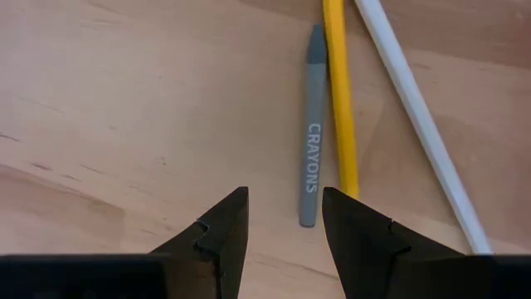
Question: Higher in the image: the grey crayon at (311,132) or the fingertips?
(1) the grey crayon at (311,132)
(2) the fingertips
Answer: (1)

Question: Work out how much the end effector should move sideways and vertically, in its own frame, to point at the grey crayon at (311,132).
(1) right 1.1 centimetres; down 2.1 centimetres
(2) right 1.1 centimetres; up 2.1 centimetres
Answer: (2)

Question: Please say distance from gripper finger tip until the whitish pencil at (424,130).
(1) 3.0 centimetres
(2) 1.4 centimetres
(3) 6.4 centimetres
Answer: (3)

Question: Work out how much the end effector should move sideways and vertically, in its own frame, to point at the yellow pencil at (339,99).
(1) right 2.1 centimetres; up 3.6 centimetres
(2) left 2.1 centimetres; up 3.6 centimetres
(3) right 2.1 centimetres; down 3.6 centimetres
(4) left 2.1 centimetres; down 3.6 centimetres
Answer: (1)

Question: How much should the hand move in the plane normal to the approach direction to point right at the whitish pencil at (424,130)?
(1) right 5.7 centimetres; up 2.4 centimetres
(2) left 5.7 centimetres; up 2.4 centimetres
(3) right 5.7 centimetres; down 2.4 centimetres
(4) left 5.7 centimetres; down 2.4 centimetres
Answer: (1)

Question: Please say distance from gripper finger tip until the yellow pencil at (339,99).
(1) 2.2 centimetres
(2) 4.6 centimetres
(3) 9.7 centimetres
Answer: (2)

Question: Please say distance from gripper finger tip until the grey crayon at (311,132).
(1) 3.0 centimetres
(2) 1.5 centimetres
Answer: (1)

